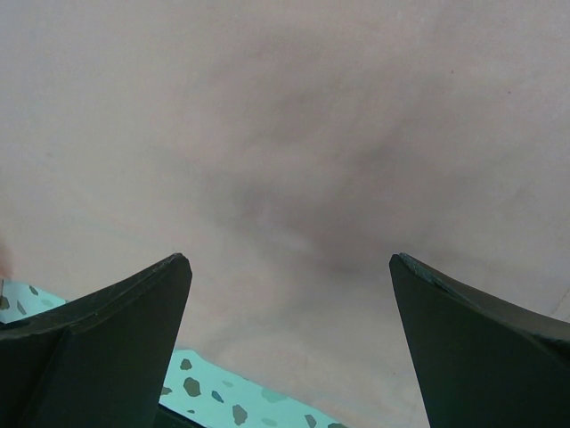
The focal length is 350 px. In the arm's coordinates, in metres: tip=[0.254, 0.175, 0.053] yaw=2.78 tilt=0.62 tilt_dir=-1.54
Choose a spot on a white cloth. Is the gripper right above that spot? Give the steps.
White cloth: at (289, 143)
Going straight down, the gripper lands at: (311, 229)
Error right in the picture ≈ -0.011 m
Error up in the picture ≈ 0.045 m
Picture right, in the arm's axes = (cos(yaw), sin(yaw)) = (cos(2.78), sin(2.78)) = (-0.935, 0.354)
Picture up, in the arm's axes = (-sin(yaw), cos(yaw)) = (-0.354, -0.935)
Move = error right · picture right + error up · picture up = -0.011 · (-0.935, 0.354) + 0.045 · (-0.354, -0.935) = (-0.006, -0.046) m
Goal = tip + move = (0.254, 0.175) + (-0.006, -0.046) = (0.248, 0.129) m
Length of the move = √((-0.006)² + (-0.046)²) = 0.046 m
Lined up (within 0.02 m)? 0.046 ≥ 0.02, so no
